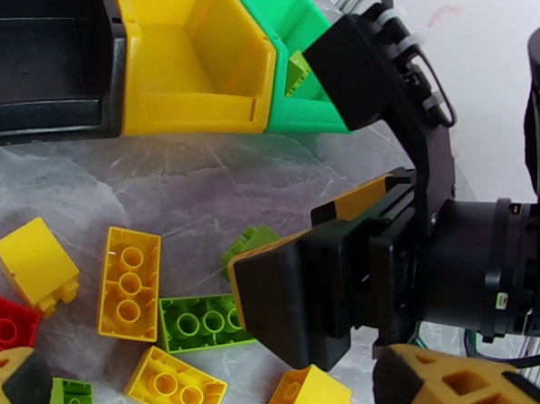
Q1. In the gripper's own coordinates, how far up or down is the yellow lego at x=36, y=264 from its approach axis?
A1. 1.3 inches down

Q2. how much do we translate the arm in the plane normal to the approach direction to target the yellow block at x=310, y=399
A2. 2.1 inches right, 4.6 inches down

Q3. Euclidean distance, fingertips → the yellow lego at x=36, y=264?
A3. 5.1 inches

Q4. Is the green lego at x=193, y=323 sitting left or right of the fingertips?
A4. left

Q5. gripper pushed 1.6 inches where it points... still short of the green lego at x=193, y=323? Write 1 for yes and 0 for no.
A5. 1

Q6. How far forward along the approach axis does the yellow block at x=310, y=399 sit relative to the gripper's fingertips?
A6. 2.2 inches

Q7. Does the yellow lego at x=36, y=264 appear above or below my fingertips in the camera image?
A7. above

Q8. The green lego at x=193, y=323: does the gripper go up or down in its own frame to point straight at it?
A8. down

